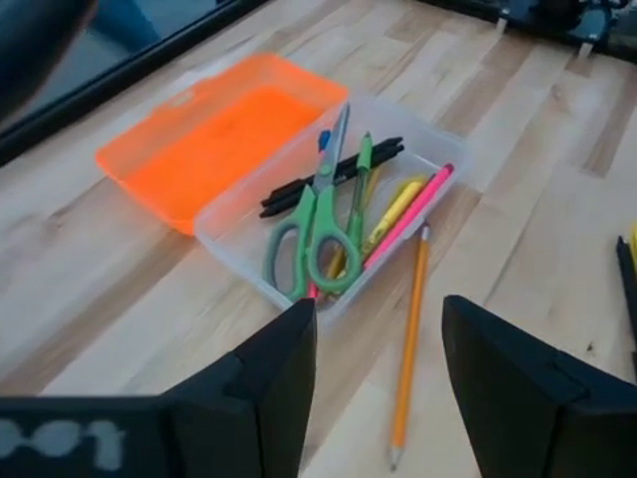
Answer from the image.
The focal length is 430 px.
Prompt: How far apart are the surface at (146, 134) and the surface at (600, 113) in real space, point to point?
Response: 46 cm

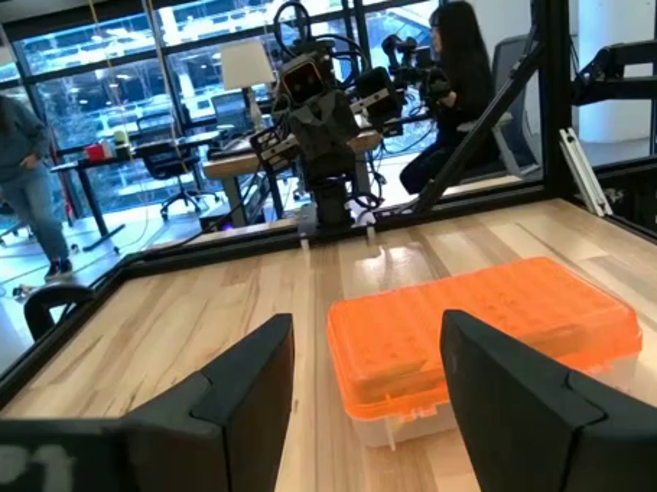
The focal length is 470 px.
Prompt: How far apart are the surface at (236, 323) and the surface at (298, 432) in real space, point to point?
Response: 22 cm

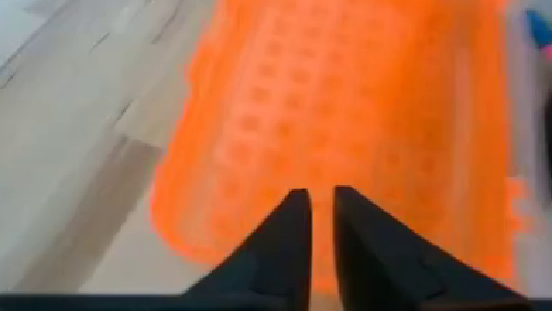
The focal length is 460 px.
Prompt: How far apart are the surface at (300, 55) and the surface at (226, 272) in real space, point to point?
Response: 21 cm

